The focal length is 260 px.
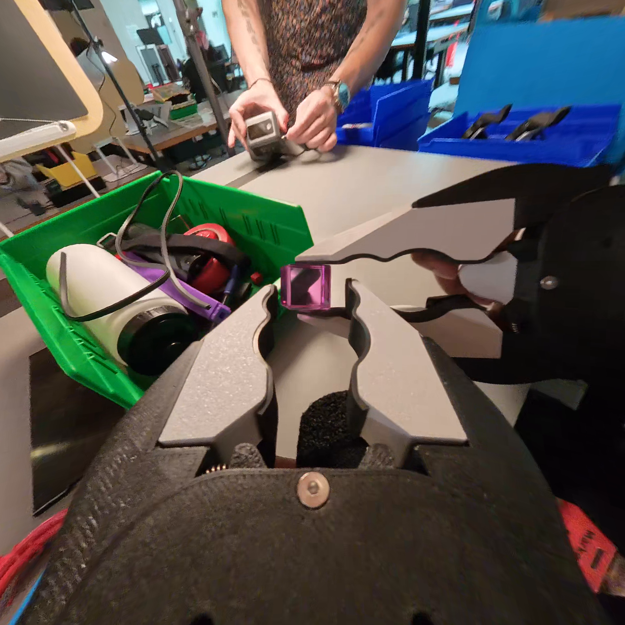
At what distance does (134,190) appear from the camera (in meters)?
0.365

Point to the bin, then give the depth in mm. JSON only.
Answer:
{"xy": [236, 209], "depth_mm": 308}

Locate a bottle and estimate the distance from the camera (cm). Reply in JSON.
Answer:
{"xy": [111, 301], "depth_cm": 24.1}

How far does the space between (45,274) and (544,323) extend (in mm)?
484

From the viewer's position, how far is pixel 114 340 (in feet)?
0.726

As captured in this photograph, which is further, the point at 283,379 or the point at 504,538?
the point at 283,379

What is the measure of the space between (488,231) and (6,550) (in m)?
0.363

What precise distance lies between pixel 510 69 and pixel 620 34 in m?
0.165

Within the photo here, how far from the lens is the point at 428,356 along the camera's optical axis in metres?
0.085

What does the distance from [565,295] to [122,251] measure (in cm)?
41.4

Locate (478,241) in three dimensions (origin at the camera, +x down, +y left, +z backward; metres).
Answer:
(-0.031, -0.073, -0.116)

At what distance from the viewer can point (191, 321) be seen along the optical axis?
0.250 m

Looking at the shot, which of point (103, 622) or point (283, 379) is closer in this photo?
point (103, 622)

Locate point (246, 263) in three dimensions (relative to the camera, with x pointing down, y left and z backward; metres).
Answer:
(-0.056, 0.075, -0.301)

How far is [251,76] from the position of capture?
60.5cm

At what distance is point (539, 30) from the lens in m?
0.508

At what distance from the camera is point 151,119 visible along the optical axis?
1.632m

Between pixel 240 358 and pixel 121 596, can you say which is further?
pixel 240 358

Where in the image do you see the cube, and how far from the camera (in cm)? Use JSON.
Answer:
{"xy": [306, 286], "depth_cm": 13.8}

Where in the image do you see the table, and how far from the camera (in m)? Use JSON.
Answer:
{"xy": [355, 182], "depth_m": 0.492}

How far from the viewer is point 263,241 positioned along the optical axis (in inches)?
12.21
